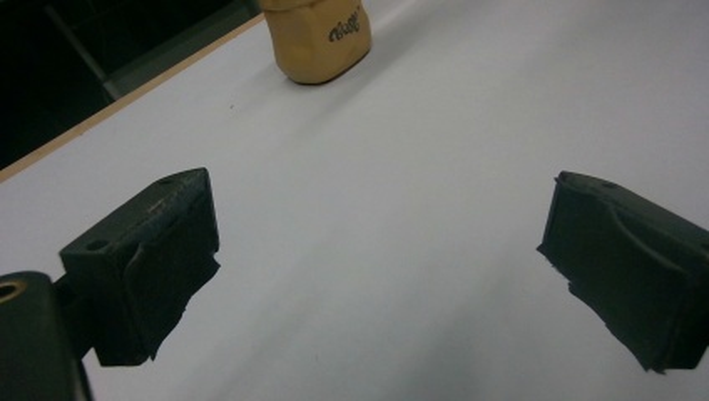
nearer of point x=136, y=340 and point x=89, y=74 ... Point x=136, y=340
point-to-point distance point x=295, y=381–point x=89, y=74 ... 164.6 centimetres
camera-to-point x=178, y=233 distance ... 8.0 centimetres
